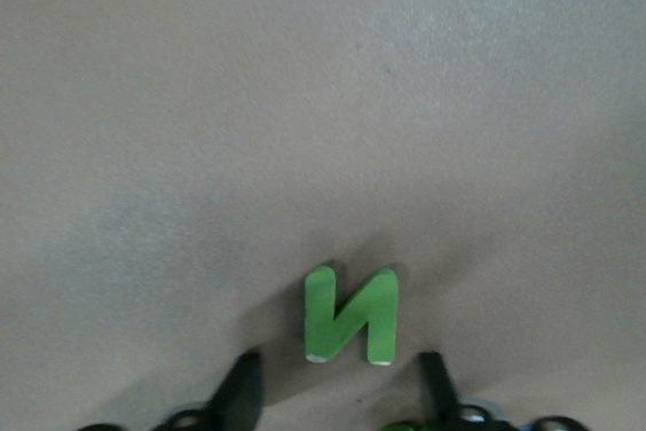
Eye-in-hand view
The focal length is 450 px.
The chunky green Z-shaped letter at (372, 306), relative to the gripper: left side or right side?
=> right
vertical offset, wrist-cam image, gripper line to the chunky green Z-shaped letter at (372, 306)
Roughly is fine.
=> up 0.03 m
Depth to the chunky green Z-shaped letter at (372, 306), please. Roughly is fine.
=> 0.14 m
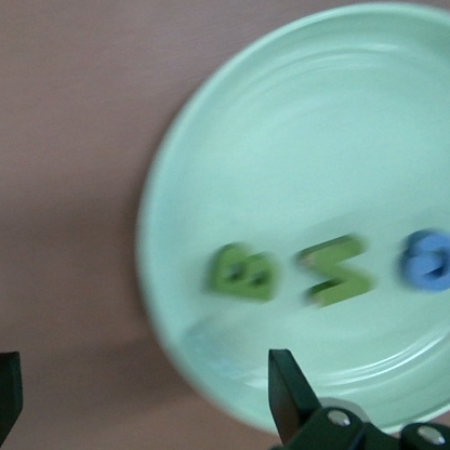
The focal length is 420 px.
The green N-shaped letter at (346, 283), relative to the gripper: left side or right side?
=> right
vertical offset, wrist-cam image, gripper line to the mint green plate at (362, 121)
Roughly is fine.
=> up 0.09 m
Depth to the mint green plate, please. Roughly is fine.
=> 0.20 m
